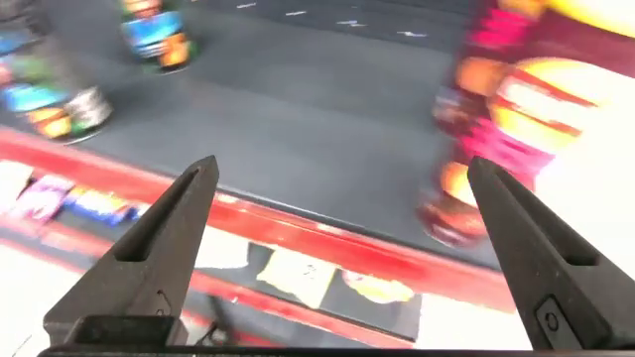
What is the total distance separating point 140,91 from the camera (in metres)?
0.39

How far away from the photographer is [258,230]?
0.31 m

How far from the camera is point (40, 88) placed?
0.29 m

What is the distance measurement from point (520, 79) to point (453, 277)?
0.586ft

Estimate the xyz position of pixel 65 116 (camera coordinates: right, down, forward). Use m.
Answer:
(-0.242, -0.062, 0.318)

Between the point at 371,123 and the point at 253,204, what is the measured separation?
0.16 metres

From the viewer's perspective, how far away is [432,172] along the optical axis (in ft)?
1.05

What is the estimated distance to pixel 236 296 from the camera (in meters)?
0.69

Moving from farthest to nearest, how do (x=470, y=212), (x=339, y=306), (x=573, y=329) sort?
(x=339, y=306) → (x=470, y=212) → (x=573, y=329)

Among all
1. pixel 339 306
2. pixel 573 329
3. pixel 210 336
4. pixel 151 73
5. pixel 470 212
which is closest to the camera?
pixel 573 329

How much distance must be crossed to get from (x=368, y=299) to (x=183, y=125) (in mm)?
488

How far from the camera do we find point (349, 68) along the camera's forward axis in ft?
1.36

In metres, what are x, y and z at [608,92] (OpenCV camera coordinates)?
(0.126, -0.037, 0.137)

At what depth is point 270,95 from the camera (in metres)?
0.39

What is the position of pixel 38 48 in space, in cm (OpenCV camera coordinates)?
(-22.7, -10.9, 26.9)

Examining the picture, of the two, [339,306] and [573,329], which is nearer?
[573,329]

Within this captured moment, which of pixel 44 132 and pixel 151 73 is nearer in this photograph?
pixel 44 132

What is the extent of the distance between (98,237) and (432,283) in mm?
729

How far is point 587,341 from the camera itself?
6.7 centimetres

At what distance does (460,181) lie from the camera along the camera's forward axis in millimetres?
217

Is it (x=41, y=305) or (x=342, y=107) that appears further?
(x=41, y=305)

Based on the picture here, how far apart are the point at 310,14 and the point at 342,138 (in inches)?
8.72

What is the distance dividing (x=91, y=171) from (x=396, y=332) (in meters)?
0.56
